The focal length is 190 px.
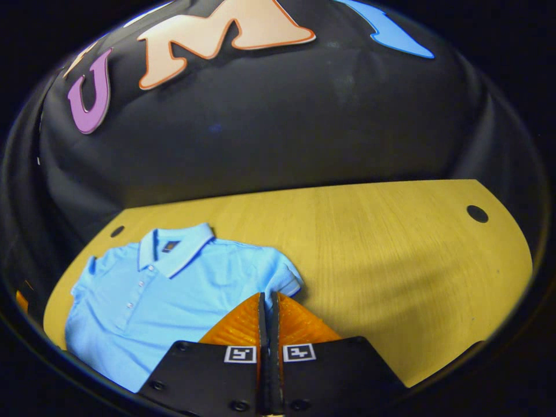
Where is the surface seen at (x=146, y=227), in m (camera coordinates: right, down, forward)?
(-0.330, 0.053, 0.378)

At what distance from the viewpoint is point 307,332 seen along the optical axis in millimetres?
78

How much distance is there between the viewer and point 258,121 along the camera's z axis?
30.7 centimetres

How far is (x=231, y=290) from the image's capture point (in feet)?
0.663

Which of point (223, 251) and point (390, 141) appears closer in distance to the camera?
point (223, 251)

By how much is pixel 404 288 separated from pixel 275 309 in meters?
0.156

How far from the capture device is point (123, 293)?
0.195m

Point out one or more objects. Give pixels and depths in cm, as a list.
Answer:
- shirt (158, 295): 19.4 cm

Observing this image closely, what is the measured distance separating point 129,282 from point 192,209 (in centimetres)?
24.3

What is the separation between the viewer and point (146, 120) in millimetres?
291

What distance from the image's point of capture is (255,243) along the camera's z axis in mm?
269

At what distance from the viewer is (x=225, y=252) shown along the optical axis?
263 millimetres

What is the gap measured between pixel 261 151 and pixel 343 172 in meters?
0.173

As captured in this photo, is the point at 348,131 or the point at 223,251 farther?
the point at 348,131

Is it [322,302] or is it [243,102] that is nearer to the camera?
[322,302]

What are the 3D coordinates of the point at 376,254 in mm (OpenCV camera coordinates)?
(129, 66, 209)

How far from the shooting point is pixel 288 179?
0.386 meters

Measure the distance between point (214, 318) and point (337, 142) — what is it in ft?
1.218
